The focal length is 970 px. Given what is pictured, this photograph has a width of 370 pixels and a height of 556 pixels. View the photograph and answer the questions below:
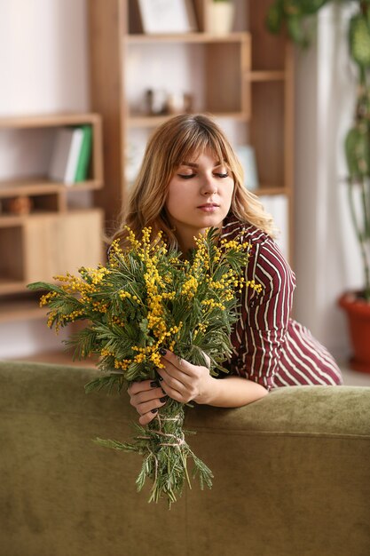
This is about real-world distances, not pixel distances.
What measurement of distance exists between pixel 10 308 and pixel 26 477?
2.39 meters

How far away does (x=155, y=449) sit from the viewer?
1705 mm

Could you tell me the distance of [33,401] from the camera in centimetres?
199

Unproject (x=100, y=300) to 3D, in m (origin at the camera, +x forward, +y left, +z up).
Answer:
(1.66, 0.14, -0.04)

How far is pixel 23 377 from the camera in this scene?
6.63 ft

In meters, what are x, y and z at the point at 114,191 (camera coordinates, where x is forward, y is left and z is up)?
(4.48, 0.33, 0.40)

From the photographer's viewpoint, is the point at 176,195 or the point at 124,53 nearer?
the point at 176,195

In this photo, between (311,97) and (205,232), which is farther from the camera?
(311,97)

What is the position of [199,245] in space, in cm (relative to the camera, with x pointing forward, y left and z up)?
(171, -3, 6)

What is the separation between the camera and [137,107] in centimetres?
468

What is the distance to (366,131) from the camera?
460 centimetres

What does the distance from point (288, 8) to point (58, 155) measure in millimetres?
1265

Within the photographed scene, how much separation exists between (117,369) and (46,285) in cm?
23

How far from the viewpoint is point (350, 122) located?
15.4 ft

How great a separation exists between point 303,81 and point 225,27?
46 centimetres

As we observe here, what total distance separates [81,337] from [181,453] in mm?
272

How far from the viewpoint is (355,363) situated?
15.3ft

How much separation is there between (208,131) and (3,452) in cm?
78

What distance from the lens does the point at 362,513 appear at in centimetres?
178

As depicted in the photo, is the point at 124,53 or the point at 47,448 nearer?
the point at 47,448

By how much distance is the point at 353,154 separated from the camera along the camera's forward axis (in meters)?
4.56
